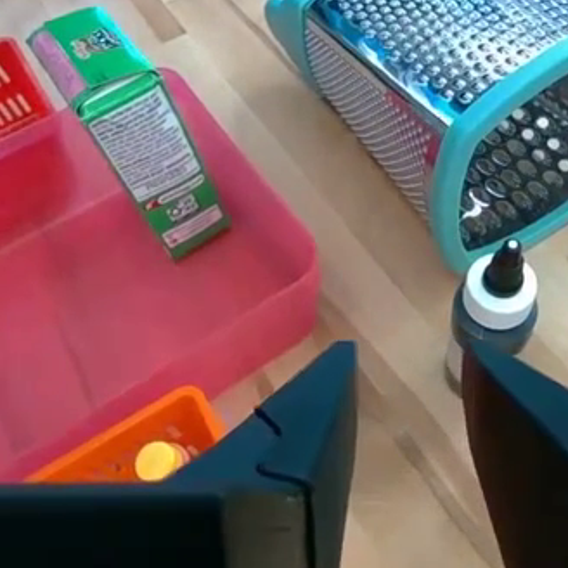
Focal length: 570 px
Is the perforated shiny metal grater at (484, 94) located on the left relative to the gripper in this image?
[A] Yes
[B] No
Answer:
B
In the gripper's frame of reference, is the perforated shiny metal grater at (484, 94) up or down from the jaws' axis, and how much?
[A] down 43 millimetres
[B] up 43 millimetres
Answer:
B
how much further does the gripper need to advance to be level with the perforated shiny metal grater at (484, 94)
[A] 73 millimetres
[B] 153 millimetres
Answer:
B
